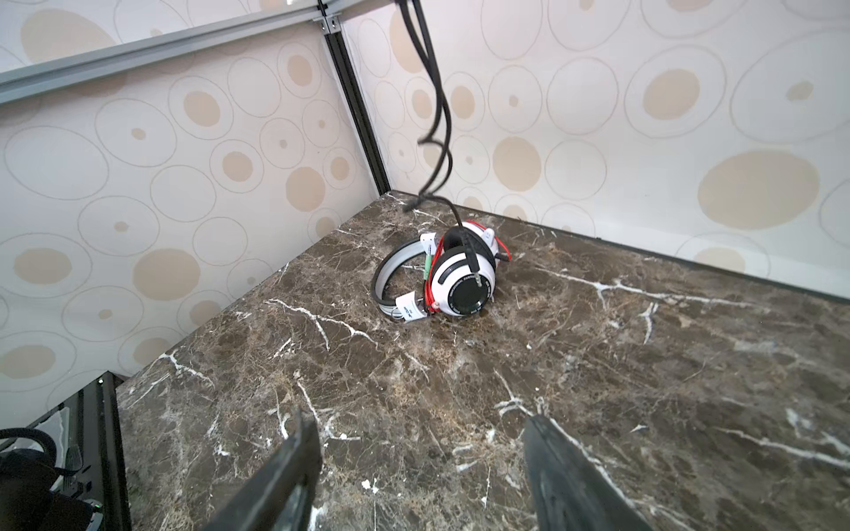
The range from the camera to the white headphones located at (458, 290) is 42cm.
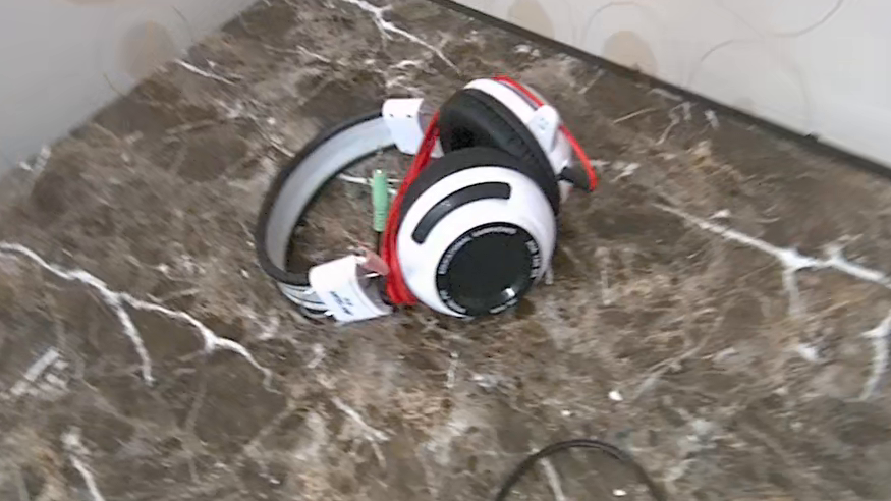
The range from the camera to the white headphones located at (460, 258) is 39cm.
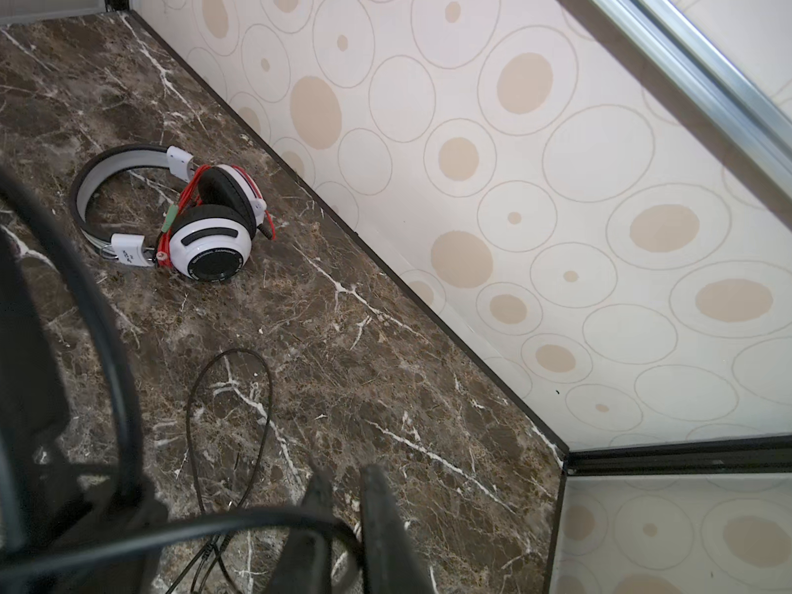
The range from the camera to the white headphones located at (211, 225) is 38cm.
